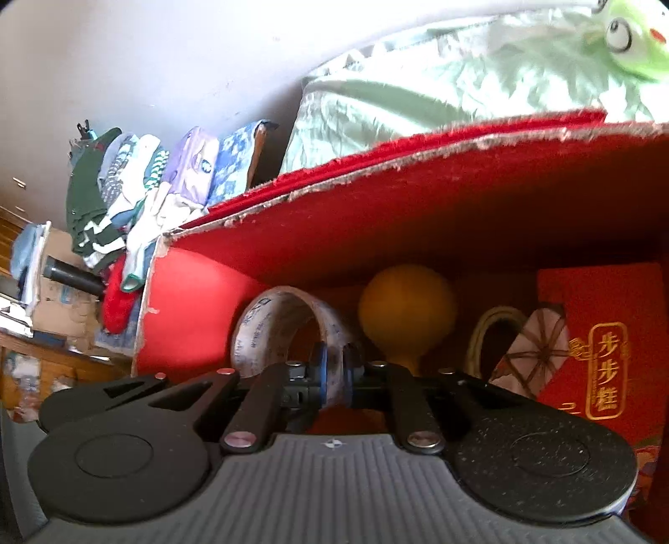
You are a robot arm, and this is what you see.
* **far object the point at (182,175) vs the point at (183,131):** the point at (183,131)
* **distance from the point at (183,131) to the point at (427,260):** 67 cm
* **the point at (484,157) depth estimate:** 9 cm
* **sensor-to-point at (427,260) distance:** 17 cm
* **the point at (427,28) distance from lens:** 30 cm
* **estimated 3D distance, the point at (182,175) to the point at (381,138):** 32 cm
